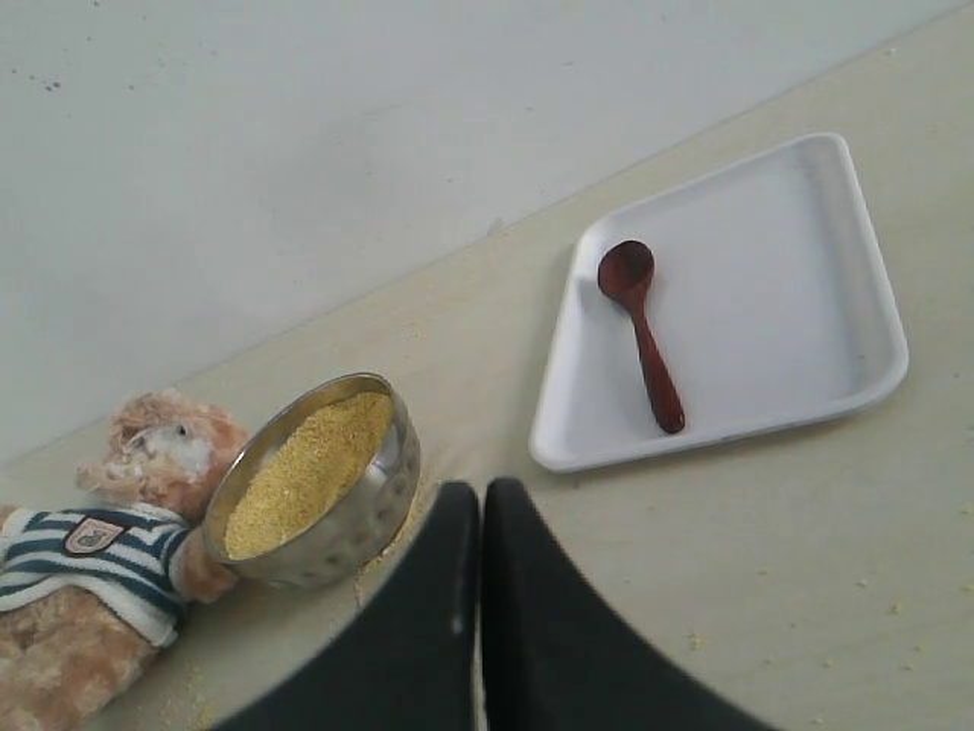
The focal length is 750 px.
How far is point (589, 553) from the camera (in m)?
0.361
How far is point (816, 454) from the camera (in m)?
0.334
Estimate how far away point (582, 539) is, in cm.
36.9
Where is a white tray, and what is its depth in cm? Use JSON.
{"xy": [776, 326], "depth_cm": 40.7}
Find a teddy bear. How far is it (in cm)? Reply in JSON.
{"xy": [102, 577], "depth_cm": 44.0}
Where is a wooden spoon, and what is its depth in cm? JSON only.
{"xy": [627, 267], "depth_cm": 50.9}
